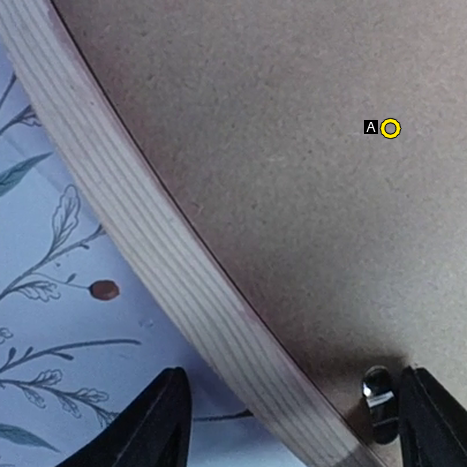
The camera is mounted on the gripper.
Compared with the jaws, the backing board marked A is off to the right.
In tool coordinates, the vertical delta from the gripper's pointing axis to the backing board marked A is 6.0 centimeters up.
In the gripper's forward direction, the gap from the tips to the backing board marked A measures 3.1 centimeters.
